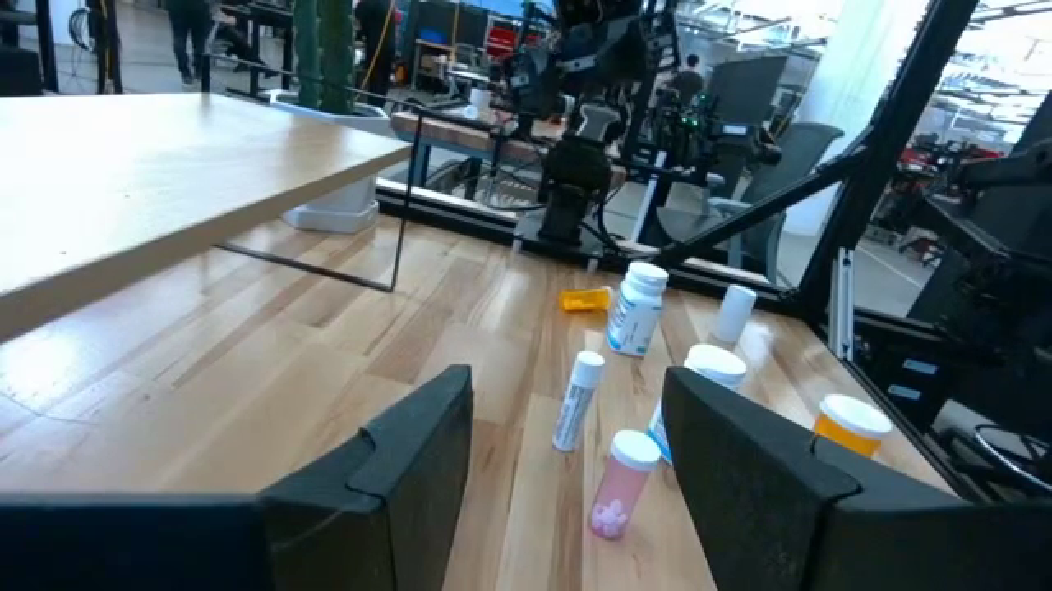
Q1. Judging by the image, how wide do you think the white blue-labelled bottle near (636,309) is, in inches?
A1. Best guess: 1.7 in.

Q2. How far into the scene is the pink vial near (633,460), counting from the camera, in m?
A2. Somewhere near 0.283 m.

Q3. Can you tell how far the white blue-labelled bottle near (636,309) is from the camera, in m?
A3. 0.510 m.

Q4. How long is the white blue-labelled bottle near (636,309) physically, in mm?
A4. 92 mm.

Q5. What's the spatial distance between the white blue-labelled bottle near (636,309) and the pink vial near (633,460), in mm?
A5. My estimate is 244 mm.

